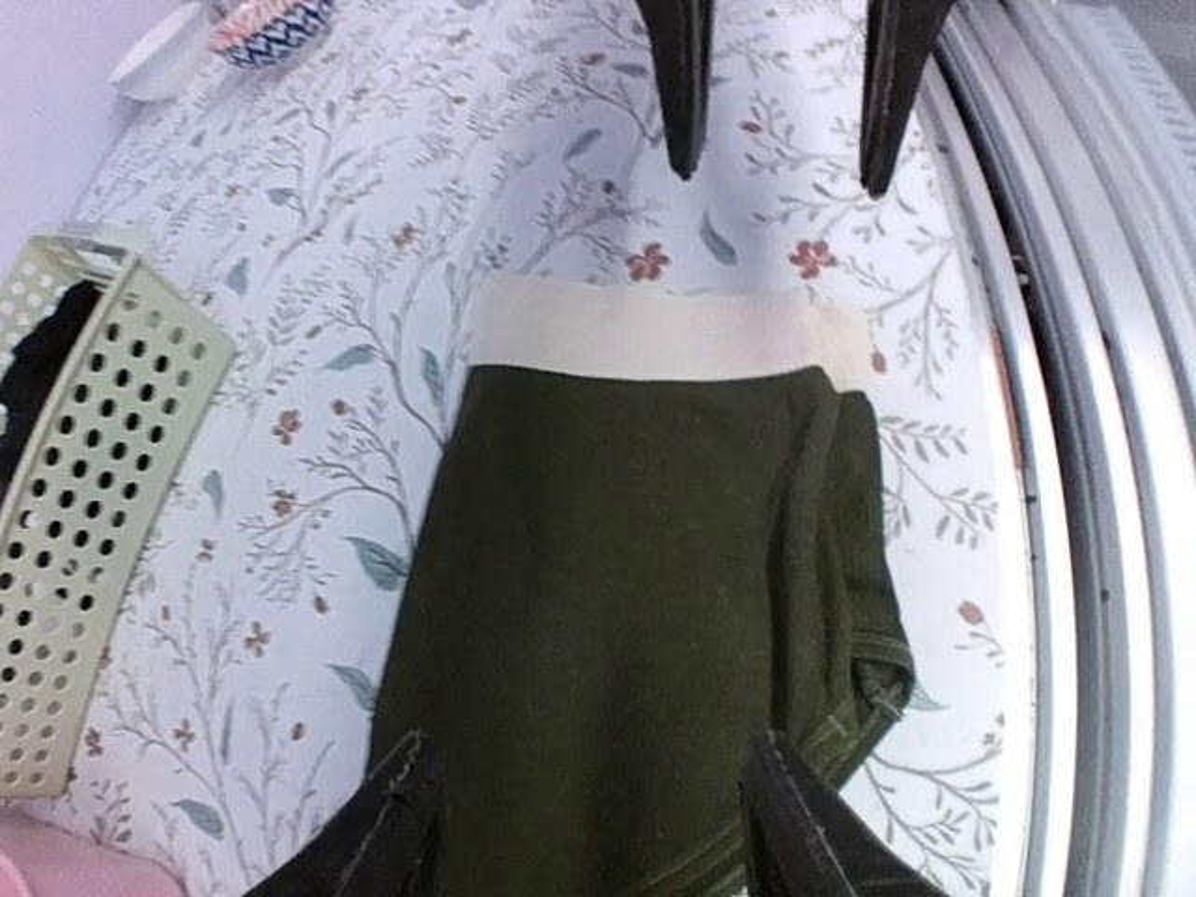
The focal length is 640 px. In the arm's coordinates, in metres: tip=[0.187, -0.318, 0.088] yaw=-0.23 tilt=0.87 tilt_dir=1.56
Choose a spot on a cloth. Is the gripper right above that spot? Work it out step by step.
Cloth: at (649, 574)
Going straight down, the gripper lands at: (665, 732)
Gap right in the image ≈ -0.004 m
Gap up in the image ≈ 0.047 m
Image right, in the arm's axes = (cos(yaw), sin(yaw)) = (cos(-0.23), sin(-0.23)) = (0.974, -0.228)
Image up, in the arm's axes = (-sin(yaw), cos(yaw)) = (0.228, 0.974)
Move = gap right × image right + gap up × image up = -0.004 × (0.974, -0.228) + 0.047 × (0.228, 0.974) = (0.007, 0.047) m
Target = tip + move = (0.187, -0.318) + (0.007, 0.047) = (0.194, -0.271) m
Length of the move = √(0.007² + 0.047²) = 0.048 m
Lined up (within 0.02 m)? 0.048 ≥ 0.02, so no
